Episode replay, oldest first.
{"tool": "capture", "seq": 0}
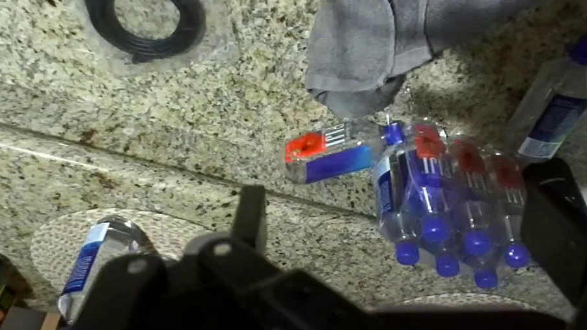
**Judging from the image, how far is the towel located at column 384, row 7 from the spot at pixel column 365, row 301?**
56.5cm.

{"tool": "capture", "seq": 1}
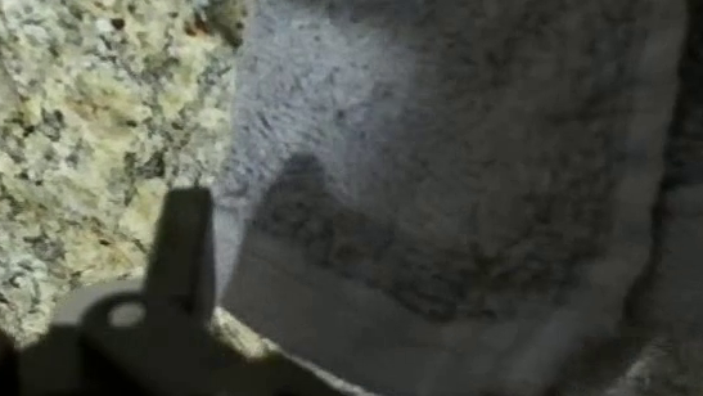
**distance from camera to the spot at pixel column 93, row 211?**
31.7cm.

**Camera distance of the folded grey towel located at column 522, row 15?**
15.7cm.

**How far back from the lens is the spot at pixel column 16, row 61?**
27.4cm.

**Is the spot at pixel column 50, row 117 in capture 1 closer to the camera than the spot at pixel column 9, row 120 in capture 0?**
Yes.

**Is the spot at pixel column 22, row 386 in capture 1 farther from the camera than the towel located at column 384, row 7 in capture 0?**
No.

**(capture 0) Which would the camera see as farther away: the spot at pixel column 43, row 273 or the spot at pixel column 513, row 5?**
The spot at pixel column 43, row 273.

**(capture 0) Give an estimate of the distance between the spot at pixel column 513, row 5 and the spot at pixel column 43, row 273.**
82.6cm.

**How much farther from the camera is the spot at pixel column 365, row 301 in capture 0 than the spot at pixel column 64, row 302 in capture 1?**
52.5cm.

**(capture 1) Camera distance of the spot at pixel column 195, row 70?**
26.9cm.

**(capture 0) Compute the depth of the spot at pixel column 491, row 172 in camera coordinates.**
66.8cm.

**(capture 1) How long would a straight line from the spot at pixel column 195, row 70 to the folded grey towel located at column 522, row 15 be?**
13.5cm.

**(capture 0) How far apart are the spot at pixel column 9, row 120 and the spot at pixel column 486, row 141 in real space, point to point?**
67.3cm.

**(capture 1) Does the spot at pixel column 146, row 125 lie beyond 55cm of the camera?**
No.

